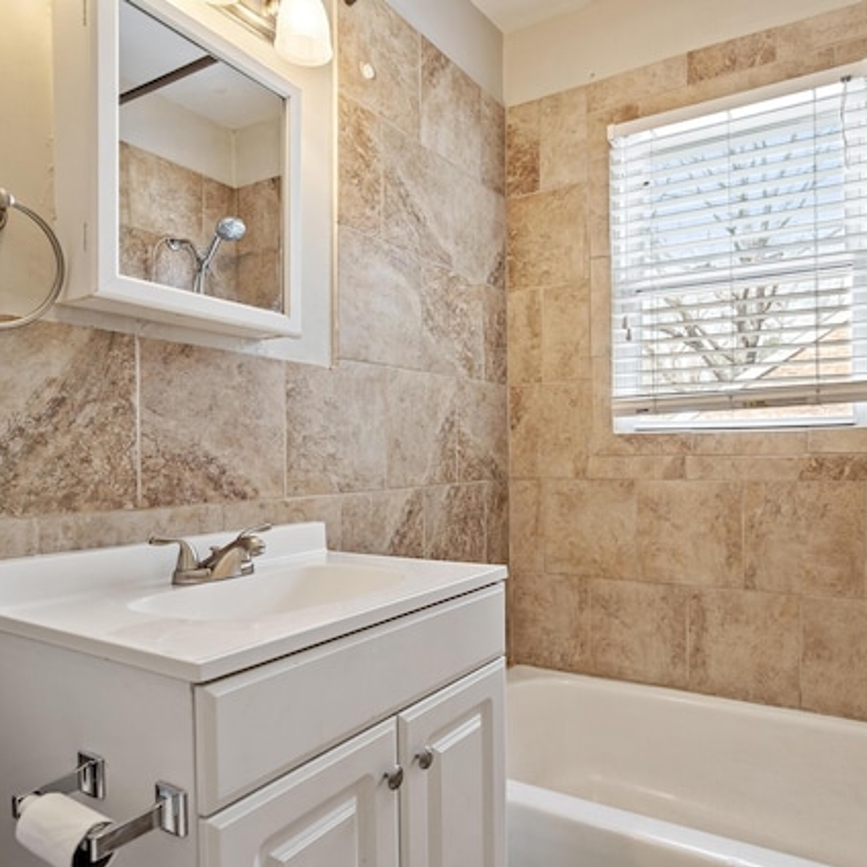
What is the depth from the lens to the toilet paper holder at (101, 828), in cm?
70.5
